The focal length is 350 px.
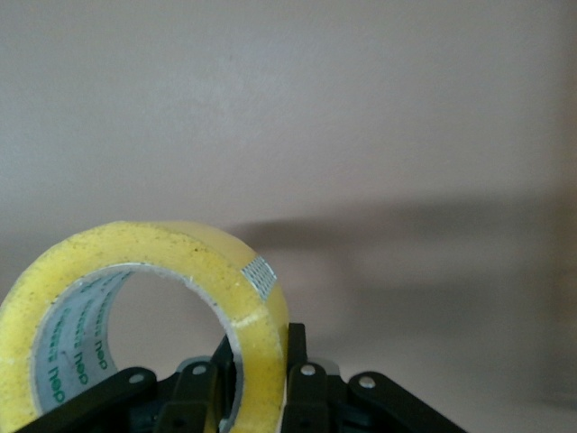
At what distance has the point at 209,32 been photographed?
24.9cm

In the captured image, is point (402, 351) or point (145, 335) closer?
point (402, 351)

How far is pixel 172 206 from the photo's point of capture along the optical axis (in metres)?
0.274

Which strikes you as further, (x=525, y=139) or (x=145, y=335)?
(x=145, y=335)

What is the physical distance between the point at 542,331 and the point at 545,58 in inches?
7.35

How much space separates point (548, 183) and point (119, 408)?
0.888 feet

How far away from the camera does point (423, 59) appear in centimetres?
23.2

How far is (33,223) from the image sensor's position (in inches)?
11.61

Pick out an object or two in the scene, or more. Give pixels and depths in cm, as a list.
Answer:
- tape [145, 262]: 12.9 cm

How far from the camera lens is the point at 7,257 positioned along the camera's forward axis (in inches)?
11.97

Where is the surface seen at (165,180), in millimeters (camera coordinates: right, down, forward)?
(-98, -29, 272)

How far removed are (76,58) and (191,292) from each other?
203 millimetres

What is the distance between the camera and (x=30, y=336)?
0.132 m

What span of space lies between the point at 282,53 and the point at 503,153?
16.6 centimetres

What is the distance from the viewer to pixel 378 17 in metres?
0.232

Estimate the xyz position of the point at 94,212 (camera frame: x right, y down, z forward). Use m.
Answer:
(-0.162, -0.005, 0.285)

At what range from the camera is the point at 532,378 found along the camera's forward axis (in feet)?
0.835
